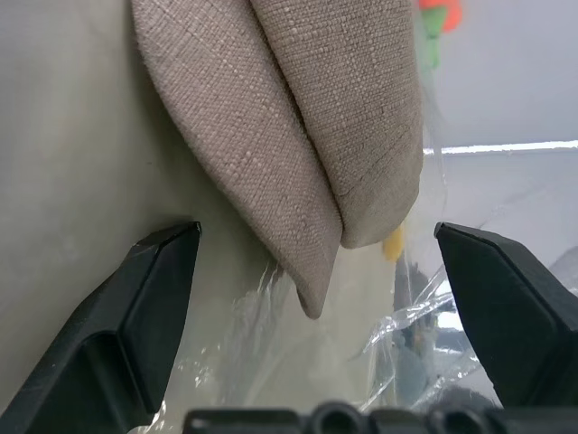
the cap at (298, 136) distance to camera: 8.8 centimetres
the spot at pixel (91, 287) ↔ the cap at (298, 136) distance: 6.1 centimetres
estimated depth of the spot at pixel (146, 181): 8.6 centimetres
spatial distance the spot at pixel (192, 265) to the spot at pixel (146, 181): 2.3 centimetres
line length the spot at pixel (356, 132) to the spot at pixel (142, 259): 6.1 centimetres
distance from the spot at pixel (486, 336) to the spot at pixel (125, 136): 9.2 centimetres
